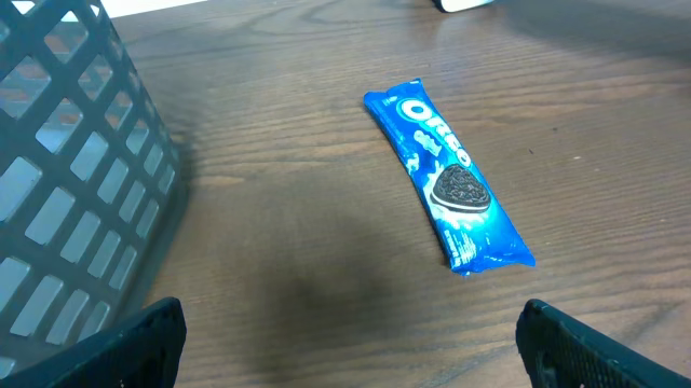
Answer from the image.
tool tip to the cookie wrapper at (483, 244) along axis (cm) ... 13.2
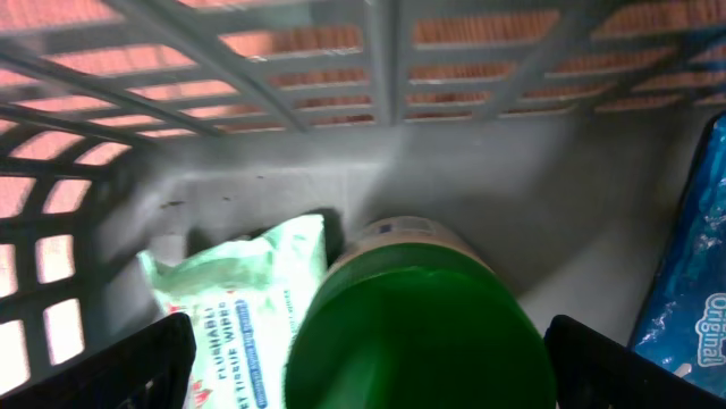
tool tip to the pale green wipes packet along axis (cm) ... 4.5
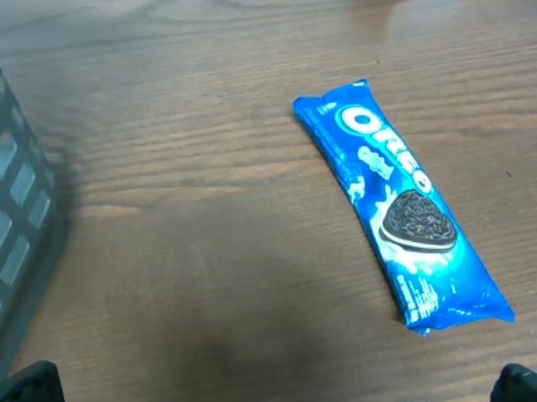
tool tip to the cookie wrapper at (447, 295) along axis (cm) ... 13.1
